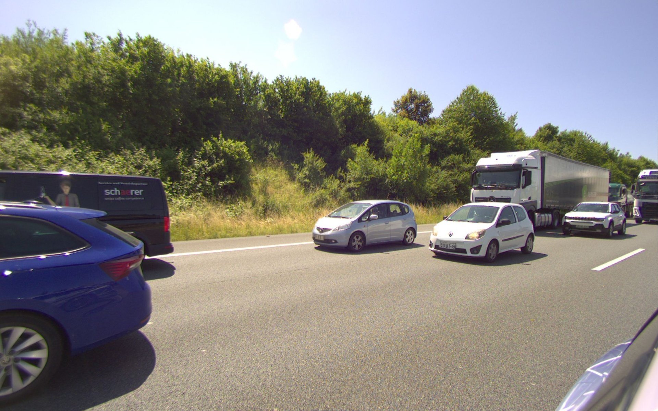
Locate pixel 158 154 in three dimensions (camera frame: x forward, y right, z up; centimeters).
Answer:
(1820, -891, 243)

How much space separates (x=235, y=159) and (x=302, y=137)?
31.5 ft

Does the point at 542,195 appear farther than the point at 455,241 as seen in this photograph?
Yes

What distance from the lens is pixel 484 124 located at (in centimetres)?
4173

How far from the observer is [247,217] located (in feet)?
48.0

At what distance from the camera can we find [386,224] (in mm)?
10617

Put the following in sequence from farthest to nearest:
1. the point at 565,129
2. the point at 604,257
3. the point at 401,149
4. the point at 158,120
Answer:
the point at 565,129, the point at 401,149, the point at 158,120, the point at 604,257

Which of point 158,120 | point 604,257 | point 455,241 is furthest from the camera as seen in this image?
point 158,120

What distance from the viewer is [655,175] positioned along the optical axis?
24.2 m

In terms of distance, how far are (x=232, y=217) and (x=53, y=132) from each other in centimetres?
984

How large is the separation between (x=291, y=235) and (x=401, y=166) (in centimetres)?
1611

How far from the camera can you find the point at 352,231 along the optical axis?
31.9 ft

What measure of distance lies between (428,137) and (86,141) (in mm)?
28328

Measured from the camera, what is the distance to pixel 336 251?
9.73 metres

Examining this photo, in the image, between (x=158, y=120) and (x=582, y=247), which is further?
(x=158, y=120)

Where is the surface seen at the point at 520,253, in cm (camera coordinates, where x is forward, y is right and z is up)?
(979, 564, -144)

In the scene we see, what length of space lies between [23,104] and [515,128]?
153 ft

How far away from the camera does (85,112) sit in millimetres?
18520

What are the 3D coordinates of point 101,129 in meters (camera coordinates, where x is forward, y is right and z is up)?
(17.67, -11.57, 3.60)

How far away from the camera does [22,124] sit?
17.0 meters

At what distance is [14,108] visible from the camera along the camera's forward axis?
17.5 metres

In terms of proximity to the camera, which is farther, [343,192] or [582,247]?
[343,192]

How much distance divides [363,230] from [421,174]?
705 inches
